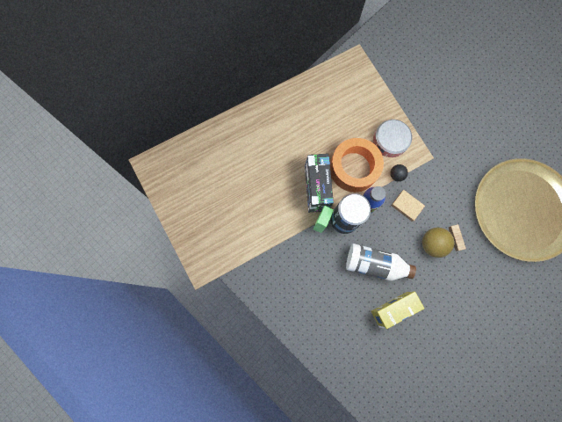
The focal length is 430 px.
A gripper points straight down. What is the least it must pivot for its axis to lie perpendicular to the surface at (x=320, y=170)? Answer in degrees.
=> 0
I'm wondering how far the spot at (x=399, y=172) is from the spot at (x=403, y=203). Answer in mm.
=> 71
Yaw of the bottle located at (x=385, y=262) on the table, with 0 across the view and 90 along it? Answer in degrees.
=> 14
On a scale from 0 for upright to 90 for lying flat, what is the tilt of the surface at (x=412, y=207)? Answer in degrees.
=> 90
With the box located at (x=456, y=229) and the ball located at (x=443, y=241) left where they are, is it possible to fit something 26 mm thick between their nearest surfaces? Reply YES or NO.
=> NO
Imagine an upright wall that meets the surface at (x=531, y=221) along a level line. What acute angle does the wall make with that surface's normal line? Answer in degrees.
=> 0
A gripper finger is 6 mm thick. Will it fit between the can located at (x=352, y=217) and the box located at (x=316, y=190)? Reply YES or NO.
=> YES
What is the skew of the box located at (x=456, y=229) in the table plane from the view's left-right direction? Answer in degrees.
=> 77
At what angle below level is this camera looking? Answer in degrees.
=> 78
